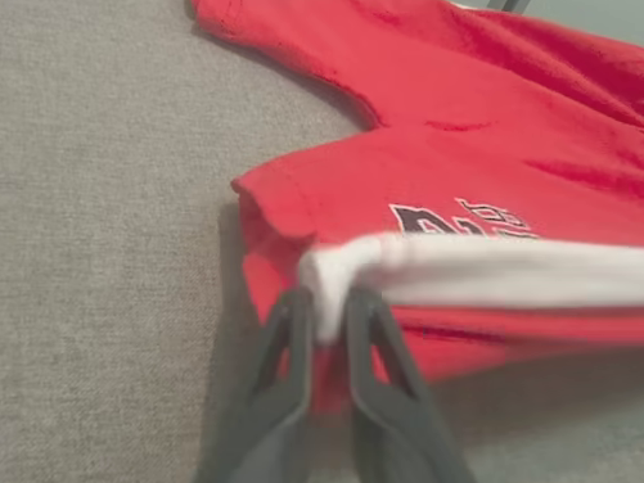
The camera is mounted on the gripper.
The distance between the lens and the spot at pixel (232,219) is 21.3 centimeters.
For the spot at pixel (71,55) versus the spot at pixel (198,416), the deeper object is the spot at pixel (71,55).
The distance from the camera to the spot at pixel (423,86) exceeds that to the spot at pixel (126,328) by 13.8 centimeters.
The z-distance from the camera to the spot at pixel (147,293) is 18.2 centimeters.
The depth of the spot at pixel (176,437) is 15.9 centimeters.
